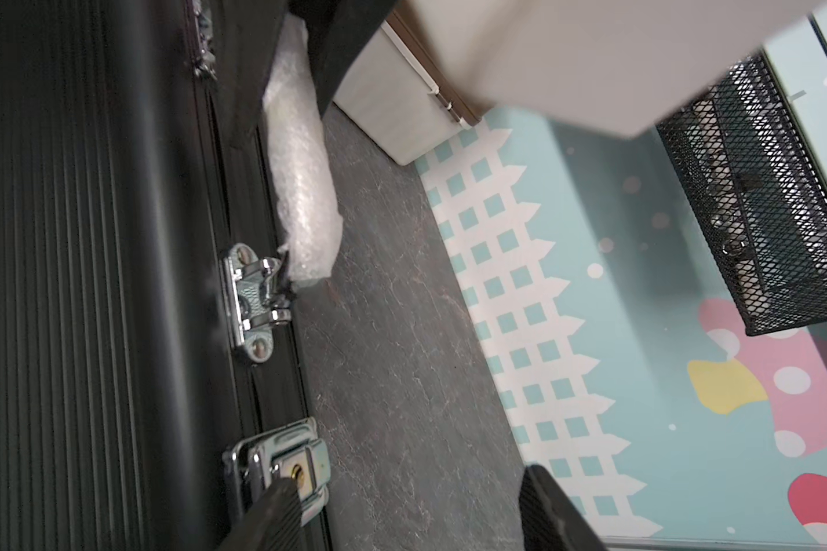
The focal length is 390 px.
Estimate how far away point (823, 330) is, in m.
0.447
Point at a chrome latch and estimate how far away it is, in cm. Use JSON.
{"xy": [258, 306], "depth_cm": 11.9}
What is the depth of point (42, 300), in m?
0.108
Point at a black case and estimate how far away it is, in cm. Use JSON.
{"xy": [57, 397], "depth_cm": 10.2}
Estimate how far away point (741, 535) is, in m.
0.521
